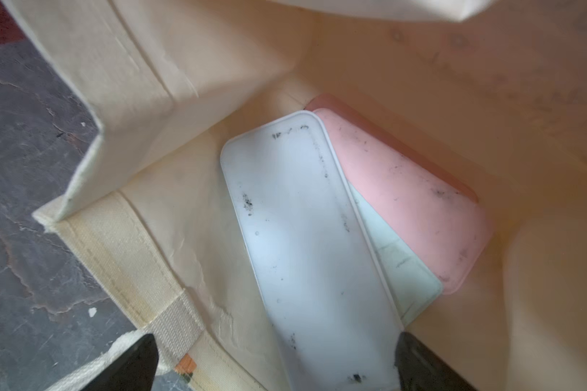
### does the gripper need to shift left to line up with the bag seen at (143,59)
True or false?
True

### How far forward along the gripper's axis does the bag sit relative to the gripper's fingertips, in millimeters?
37 mm

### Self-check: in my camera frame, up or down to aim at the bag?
Up

